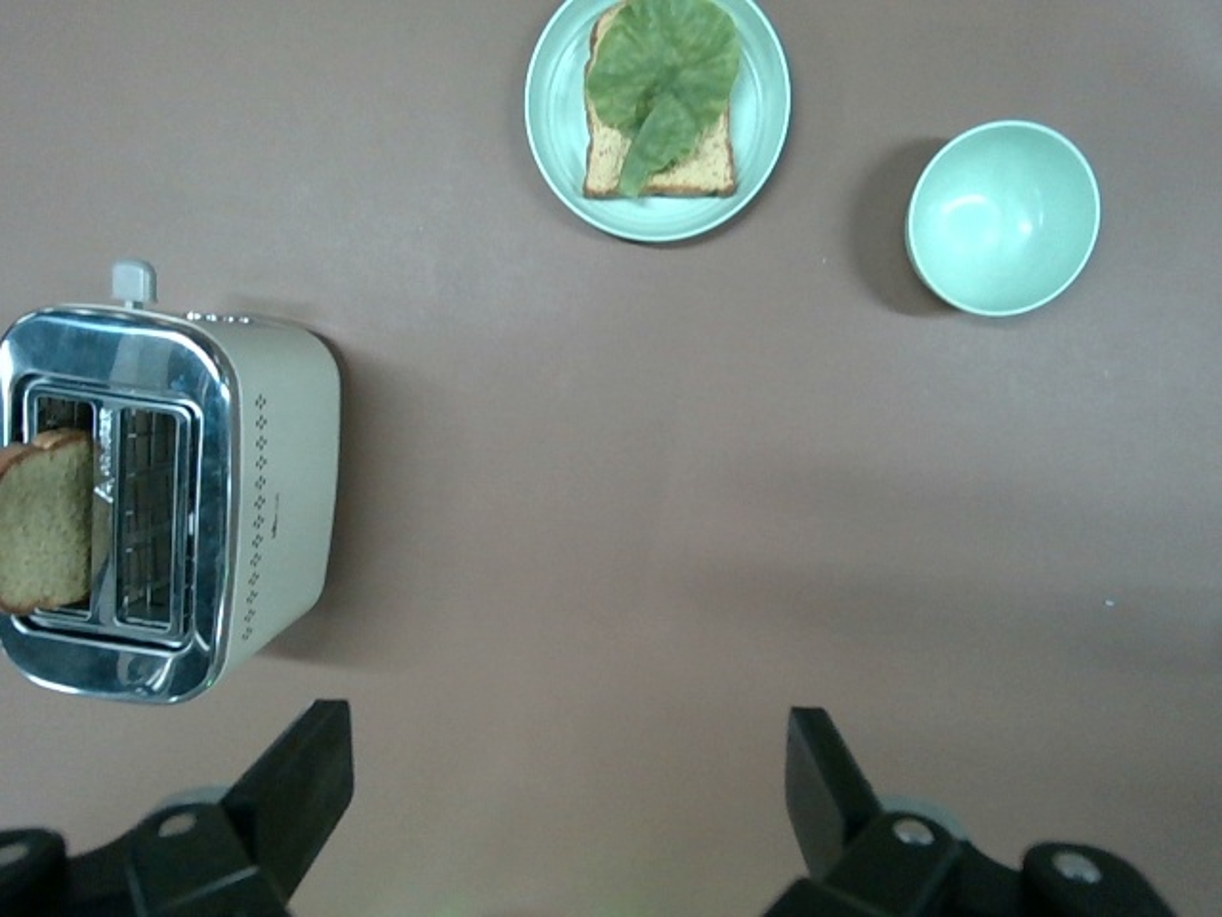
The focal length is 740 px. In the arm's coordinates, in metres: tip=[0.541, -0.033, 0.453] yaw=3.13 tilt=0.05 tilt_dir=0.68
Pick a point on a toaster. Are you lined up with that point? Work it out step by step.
Toaster: pixel (174, 509)
Going straight down, the gripper lands at: (624, 476)
Gap right in the picture ≈ -0.273 m
Gap up in the picture ≈ 0.007 m, ignoring height (the point only appears below the landing spot because of the viewpoint)
Picture right, in the arm's axes = (cos(yaw), sin(yaw)) = (cos(3.13), sin(3.13)) = (-1.000, 0.012)
Picture up, in the arm's axes = (-sin(yaw), cos(yaw)) = (-0.012, -1.000)
Move = gap right * picture right + gap up * picture up = -0.273 * (-1.000, 0.012) + 0.007 * (-0.012, -1.000) = (0.273, -0.010) m
Goal = tip + move = (0.541, -0.033) + (0.273, -0.010) = (0.814, -0.043) m
Distance to move = sqrt(0.273^2 + (-0.010)^2) = 0.273 m
Lined up (within 0.02 m)? 0.273 >= 0.02, so no
